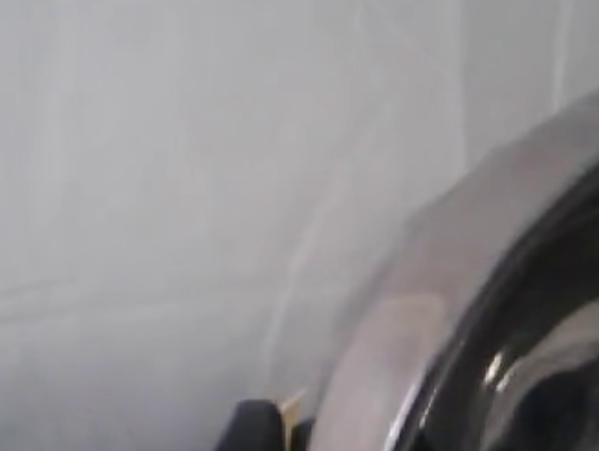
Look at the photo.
**When you look at this photo, can you tell me which of the two, the spot at (528, 41) or the spot at (0, 215), is positioned farther away from the camera that took it?**
The spot at (0, 215) sits farther back.

**What is the depth value of the spot at (8, 85)? A rough figure will do.**
It's about 40 centimetres away.

**If I'm looking through this camera, how far away is the spot at (140, 169)? A rough figure will do.**
Around 42 centimetres.

**Is the gap between the camera and the spot at (79, 118) smaller than 71 centimetres? Answer yes or no.**
Yes.

**i need the depth for the spot at (413, 209)
A rough figure will do.**
Looks like 42 centimetres.

**How far back from the lens is the spot at (6, 354)? A rough figure will do.**
Somewhere near 48 centimetres.

